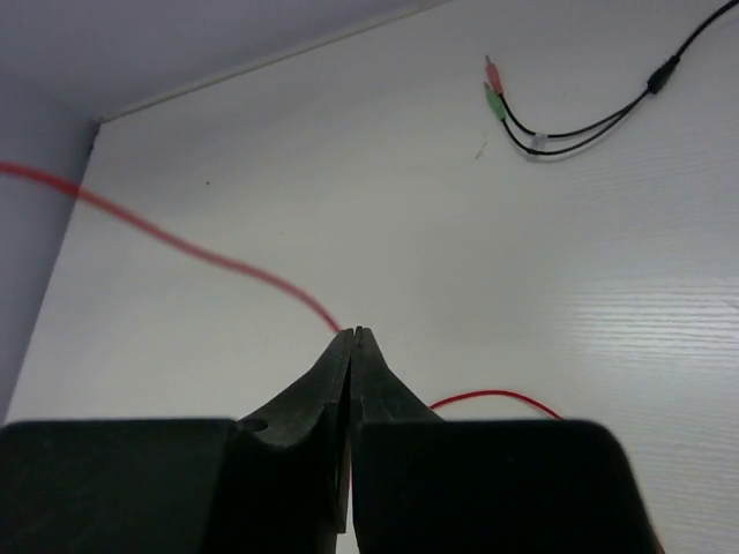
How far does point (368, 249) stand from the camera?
0.417 meters

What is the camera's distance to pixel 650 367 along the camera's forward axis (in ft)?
0.940

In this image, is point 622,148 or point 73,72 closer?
point 622,148

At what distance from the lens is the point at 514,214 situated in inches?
14.24

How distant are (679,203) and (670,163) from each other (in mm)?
32

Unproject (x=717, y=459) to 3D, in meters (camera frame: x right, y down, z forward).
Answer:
(0.197, 0.103, 0.258)

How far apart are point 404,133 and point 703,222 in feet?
0.844

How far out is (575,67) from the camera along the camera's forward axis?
37.7 centimetres

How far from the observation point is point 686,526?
10.04 inches

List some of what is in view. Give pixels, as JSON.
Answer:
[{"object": "red cable", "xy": [208, 254]}]

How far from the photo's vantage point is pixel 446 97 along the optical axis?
43.0cm

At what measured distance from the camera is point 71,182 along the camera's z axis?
0.765 m

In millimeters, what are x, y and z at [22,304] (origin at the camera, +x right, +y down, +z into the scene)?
(-541, 37, 698)

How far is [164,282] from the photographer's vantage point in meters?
0.540

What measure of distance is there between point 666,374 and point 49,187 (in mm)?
868

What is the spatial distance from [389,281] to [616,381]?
0.187 m

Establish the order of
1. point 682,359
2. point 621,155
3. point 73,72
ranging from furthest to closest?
point 73,72 → point 621,155 → point 682,359

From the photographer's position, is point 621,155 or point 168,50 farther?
point 168,50
